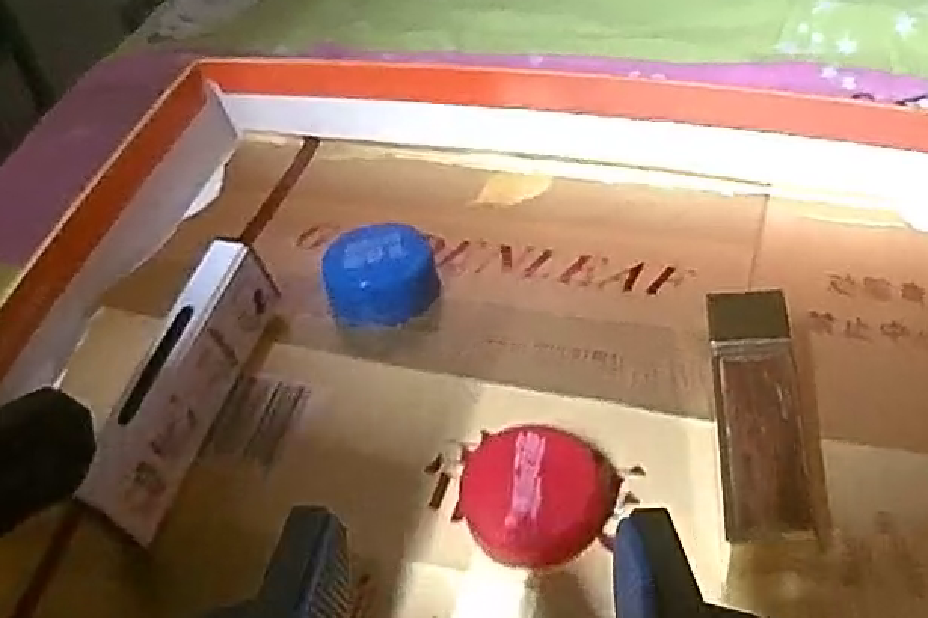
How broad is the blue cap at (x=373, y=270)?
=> about 29 millimetres
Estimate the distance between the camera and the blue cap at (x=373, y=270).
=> about 236 millimetres
